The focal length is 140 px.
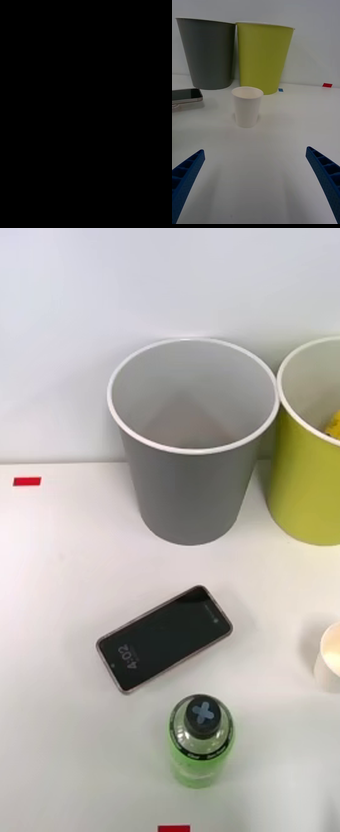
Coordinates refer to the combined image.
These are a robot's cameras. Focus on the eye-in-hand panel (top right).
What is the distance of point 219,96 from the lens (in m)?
0.485

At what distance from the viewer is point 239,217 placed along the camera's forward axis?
17.0 centimetres

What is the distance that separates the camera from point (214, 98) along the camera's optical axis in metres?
0.467

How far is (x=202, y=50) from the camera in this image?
1.466 feet

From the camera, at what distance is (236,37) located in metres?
0.564

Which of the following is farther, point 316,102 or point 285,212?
point 316,102

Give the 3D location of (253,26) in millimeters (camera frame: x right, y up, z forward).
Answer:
(-5, 252, 398)

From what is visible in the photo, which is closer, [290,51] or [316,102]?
[316,102]

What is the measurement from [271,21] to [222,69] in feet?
0.911

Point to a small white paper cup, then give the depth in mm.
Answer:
(246,106), 291 mm

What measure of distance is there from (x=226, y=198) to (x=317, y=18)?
25.94 inches

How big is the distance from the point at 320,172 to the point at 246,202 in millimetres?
121

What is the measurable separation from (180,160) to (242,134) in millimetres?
129

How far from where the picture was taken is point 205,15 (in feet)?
1.791

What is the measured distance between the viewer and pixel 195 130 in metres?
0.310

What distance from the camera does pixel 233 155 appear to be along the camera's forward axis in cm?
25.5

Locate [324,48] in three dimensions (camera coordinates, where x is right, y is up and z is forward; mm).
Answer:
(296, 277, 587)

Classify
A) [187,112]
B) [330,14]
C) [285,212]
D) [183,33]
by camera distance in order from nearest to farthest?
1. [285,212]
2. [187,112]
3. [183,33]
4. [330,14]
